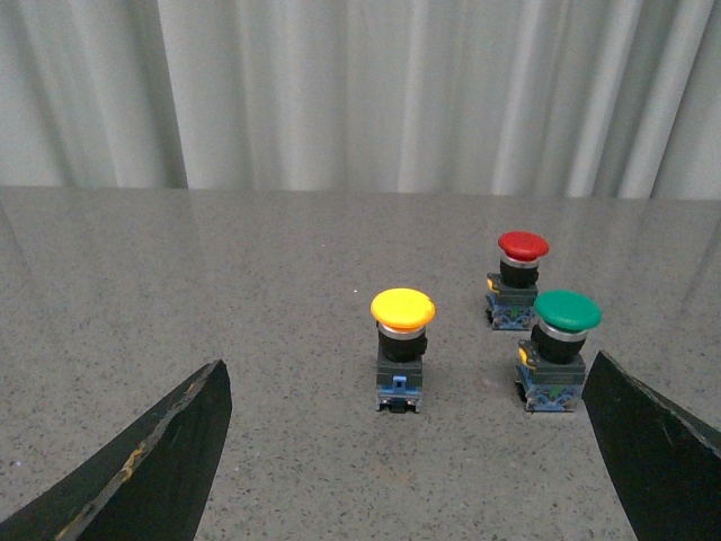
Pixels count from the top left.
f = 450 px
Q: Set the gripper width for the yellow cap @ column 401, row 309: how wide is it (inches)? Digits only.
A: 1.5
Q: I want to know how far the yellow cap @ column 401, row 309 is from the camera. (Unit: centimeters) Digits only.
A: 27.1
